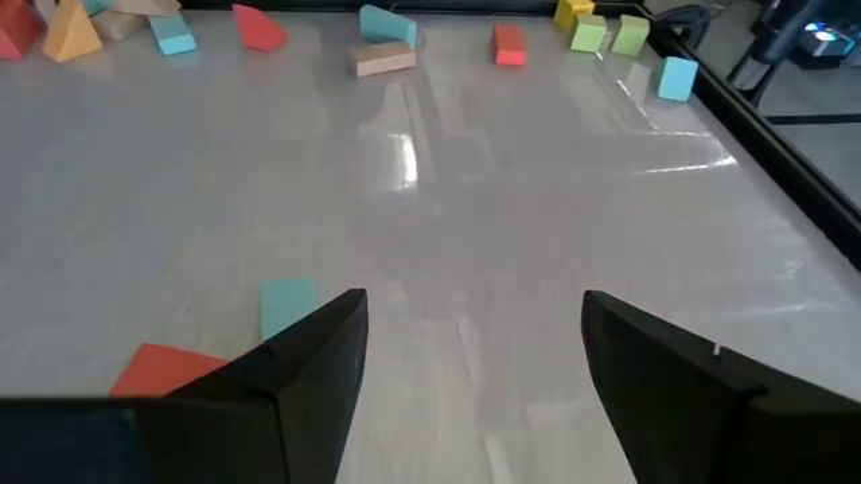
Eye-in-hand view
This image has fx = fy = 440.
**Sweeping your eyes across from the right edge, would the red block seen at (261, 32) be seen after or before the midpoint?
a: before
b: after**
b

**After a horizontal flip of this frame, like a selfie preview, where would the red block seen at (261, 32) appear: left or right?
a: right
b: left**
a

